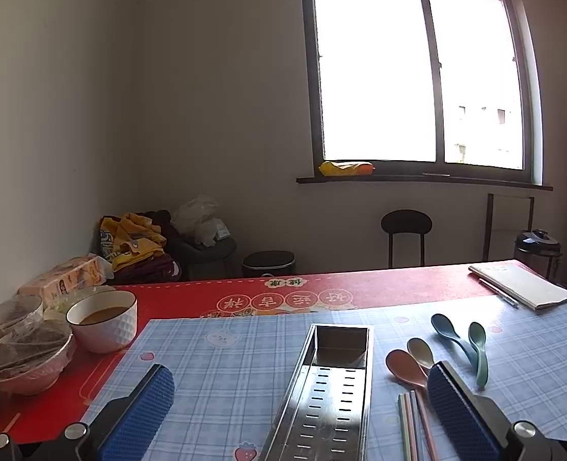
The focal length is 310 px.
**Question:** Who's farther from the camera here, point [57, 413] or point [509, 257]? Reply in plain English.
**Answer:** Point [509, 257] is further.

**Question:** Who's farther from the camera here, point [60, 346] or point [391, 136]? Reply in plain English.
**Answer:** Point [391, 136] is further.

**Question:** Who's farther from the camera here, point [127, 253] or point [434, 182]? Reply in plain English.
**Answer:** Point [434, 182] is further.

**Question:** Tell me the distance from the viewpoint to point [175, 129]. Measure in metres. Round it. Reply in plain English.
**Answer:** Estimated at 1.4 m.

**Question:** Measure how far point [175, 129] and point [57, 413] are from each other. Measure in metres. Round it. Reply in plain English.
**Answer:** I get 1.3 m.

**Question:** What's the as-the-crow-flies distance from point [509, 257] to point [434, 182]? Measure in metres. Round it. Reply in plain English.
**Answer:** About 0.7 m, straight-line.

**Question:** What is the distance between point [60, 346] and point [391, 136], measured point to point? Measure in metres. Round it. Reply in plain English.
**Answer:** About 1.6 m apart.

